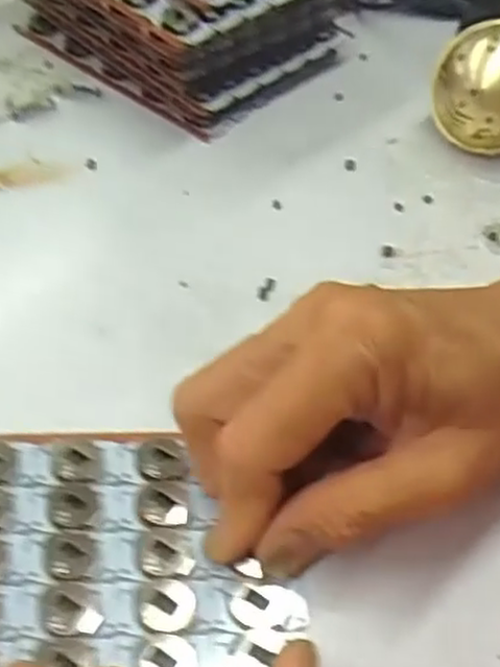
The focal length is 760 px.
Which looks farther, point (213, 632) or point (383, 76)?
point (383, 76)

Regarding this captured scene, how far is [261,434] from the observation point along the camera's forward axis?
0.218 metres

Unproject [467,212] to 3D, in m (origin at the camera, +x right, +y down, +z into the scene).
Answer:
(0.104, -0.057, 0.381)

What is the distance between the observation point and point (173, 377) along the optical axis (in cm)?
29.9

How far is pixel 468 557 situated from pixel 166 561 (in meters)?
0.101

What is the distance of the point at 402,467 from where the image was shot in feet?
0.735

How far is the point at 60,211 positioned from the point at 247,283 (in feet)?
0.320

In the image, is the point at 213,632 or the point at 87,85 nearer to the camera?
the point at 213,632

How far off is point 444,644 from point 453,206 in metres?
0.219

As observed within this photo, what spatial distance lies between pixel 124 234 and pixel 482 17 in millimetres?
207

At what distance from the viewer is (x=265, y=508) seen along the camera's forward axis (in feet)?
0.748

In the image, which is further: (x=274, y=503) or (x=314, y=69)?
(x=314, y=69)

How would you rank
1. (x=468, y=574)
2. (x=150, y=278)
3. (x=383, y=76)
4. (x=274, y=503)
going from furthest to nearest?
1. (x=383, y=76)
2. (x=150, y=278)
3. (x=468, y=574)
4. (x=274, y=503)

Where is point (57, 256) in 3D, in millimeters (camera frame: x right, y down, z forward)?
(-85, -33, 337)

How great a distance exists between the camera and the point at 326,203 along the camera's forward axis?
377mm

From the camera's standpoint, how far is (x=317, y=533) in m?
0.233

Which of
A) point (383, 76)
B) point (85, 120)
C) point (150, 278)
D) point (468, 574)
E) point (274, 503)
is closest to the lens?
point (274, 503)

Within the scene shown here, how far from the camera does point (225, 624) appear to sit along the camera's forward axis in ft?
0.767

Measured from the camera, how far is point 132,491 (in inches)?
10.34

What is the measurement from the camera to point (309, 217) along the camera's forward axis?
0.368 metres

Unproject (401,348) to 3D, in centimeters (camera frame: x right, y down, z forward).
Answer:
(4.2, 0.5, 21.4)

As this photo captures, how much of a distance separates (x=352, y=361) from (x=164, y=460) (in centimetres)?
8.8

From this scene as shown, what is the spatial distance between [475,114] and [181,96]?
0.472 ft
